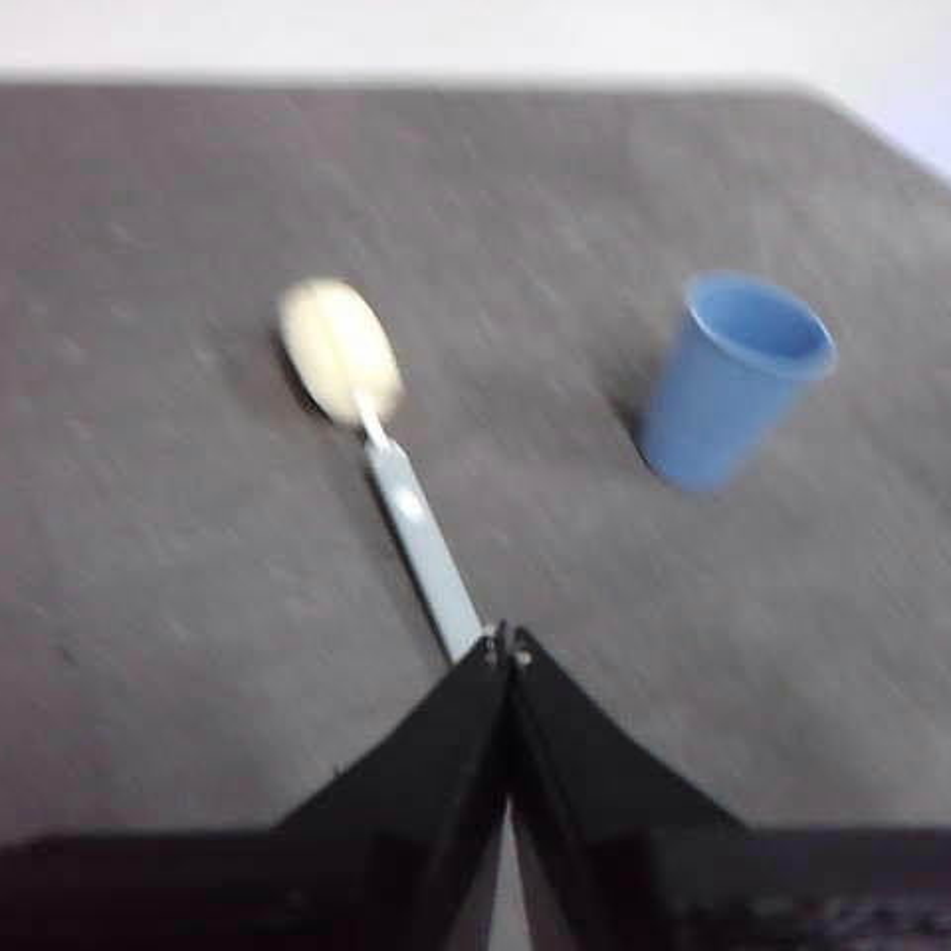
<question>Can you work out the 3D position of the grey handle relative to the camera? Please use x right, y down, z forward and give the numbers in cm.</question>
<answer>[-4.3, 2.8, 44.2]</answer>
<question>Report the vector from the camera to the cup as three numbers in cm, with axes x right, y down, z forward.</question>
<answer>[11.3, -4.0, 46.9]</answer>
